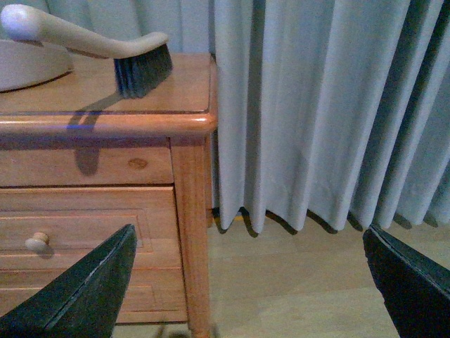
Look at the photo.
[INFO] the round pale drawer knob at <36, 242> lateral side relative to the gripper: left
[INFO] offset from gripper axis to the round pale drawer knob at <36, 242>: left: 0.268 meters, then down: 0.204 meters
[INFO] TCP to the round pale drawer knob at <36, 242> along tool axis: 0.204 meters
